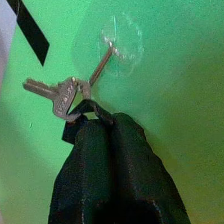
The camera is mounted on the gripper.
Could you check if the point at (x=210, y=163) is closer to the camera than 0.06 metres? no
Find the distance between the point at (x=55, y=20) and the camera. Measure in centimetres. The depth is 12.9 centimetres.
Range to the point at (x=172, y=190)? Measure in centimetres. Looks like 7.2 centimetres.
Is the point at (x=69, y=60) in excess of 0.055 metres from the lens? yes
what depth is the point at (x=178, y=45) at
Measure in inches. About 3.2 inches from the camera.
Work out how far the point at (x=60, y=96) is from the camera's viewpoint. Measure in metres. About 0.111 metres.
